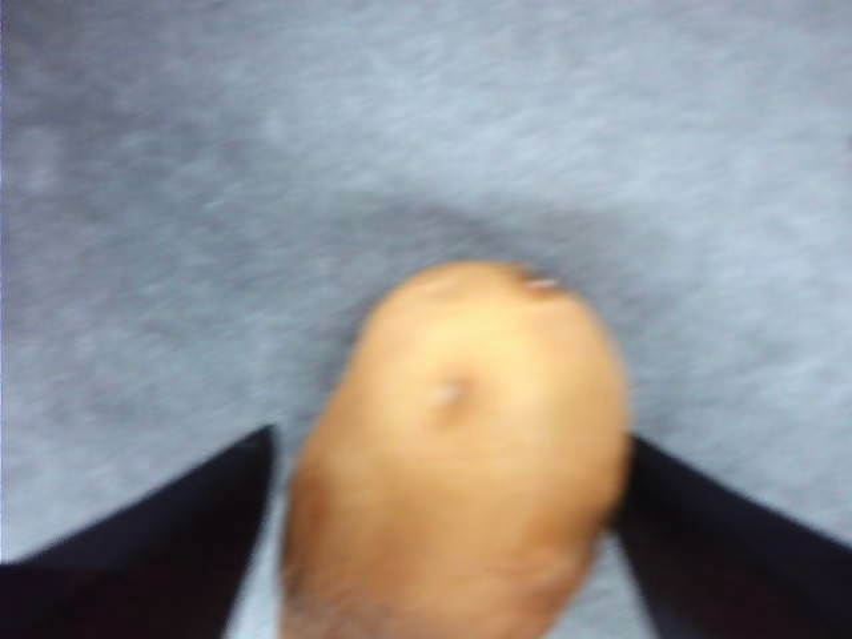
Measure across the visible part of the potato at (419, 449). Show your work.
Real span ≈ 5.7 cm
Endpoints: (301, 449), (630, 449)
Apparent span = 630 − 301 = 329 px
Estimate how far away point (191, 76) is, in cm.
13.4
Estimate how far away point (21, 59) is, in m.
0.14
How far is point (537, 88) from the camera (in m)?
0.12
